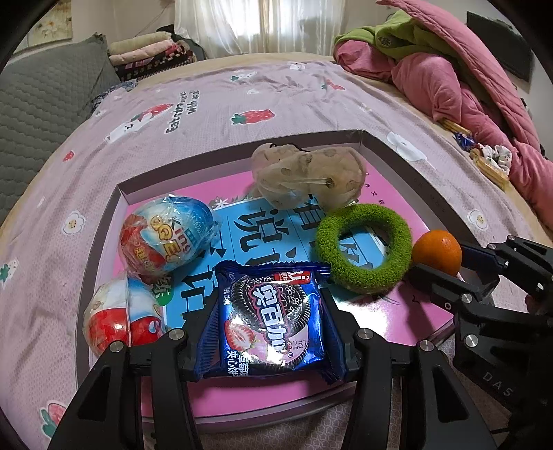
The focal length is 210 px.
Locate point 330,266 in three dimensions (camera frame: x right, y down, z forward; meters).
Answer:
(0.033, 0.016, 0.119)

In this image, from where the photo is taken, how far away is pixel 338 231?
14.4 centimetres

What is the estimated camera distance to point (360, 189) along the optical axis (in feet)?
0.474

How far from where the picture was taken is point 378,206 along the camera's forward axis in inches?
6.07

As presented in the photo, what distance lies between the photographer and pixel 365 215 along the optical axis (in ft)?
0.501

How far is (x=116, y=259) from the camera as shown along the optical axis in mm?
159

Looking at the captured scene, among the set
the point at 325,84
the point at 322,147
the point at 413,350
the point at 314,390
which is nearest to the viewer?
the point at 413,350

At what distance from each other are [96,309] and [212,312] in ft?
0.219

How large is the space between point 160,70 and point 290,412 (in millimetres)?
1914

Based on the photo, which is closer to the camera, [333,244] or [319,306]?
[319,306]

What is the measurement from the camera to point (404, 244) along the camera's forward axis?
5.07 inches

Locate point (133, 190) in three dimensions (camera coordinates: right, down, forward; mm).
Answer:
(-158, -53, 200)

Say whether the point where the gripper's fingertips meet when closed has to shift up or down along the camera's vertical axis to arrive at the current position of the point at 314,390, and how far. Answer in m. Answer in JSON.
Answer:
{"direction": "down", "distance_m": 0.051}

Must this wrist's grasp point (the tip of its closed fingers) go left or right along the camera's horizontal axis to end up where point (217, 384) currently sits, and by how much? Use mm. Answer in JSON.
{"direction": "left", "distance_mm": 32}

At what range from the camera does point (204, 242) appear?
0.149 meters

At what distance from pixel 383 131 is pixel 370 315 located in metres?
0.302

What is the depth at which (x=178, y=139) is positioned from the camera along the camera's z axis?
28.7 cm

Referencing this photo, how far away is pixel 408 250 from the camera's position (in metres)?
0.125

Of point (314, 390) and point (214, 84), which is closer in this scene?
point (314, 390)

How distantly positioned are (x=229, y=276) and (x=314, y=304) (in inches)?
1.85

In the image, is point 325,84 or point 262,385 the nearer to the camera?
point 262,385

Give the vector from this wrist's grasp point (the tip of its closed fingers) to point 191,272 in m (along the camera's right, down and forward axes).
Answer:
(-0.061, -0.009, 0.020)

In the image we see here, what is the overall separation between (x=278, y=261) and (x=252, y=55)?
1.470 m

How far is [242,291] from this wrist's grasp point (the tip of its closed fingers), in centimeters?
3.1

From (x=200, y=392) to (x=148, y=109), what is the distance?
0.570m

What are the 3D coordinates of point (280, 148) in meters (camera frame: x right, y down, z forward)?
(0.006, -0.068, 0.154)

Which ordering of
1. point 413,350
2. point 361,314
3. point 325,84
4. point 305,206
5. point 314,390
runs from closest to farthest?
point 413,350 → point 314,390 → point 361,314 → point 305,206 → point 325,84
